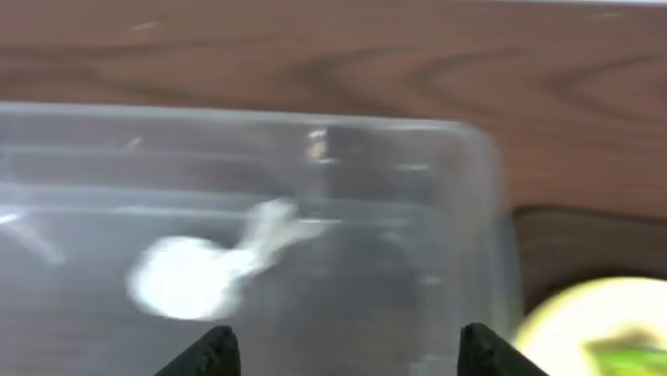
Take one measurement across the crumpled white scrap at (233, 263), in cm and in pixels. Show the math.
Actual size ≈ 11.9 cm
Opposite edges: (132, 298), (318, 234)
Size in the image = sqrt((318 - 132)^2 + (298 - 234)^2) = 197 px
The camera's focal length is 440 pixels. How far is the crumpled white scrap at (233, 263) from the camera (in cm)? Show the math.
Depth = focal length * actual size / size in the image = 440 * 11.9 / 197 = 26.6 cm
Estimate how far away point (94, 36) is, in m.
0.368
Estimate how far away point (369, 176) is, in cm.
25.7
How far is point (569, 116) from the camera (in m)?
0.335
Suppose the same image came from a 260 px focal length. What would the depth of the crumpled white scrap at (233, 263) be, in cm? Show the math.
Depth = focal length * actual size / size in the image = 260 * 11.9 / 197 = 15.7 cm
